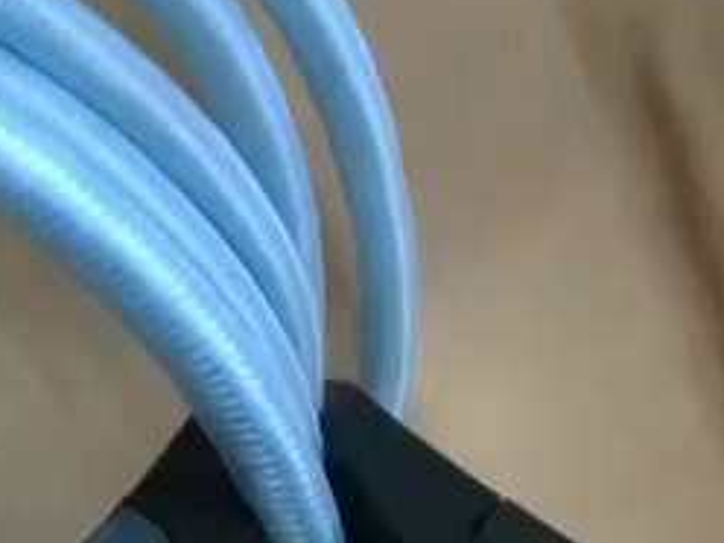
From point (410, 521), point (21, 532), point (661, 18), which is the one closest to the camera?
point (410, 521)

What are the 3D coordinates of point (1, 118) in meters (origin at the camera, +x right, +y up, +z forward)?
(-0.027, 0.011, 0.068)

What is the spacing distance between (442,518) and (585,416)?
2.47 inches

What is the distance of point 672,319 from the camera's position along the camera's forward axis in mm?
129

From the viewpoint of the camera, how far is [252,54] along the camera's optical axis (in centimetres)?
10.2

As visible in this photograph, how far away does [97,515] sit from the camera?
0.441 feet

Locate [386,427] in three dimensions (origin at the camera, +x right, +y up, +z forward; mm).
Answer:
(2, -15, 94)

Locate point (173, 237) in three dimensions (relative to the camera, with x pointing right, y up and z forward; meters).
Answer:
(-0.016, 0.003, 0.078)

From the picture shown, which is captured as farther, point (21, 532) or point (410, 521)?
point (21, 532)

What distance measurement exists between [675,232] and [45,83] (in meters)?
0.08

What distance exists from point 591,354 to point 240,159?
5.6 cm

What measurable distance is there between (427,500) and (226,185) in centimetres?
3.3

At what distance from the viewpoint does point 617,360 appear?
0.428 feet

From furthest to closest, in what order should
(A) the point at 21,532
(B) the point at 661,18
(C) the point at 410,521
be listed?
(A) the point at 21,532 > (B) the point at 661,18 > (C) the point at 410,521

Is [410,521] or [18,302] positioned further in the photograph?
[18,302]

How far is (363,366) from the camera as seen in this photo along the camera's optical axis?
122 millimetres

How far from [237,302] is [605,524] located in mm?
80

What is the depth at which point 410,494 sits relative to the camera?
0.08 meters

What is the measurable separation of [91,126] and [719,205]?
0.08 meters

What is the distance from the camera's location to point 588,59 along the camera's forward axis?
4.51 inches

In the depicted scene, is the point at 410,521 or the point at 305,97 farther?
the point at 305,97

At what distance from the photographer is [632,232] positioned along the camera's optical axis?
12.3 centimetres

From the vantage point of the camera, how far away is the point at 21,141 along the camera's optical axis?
6.7 centimetres
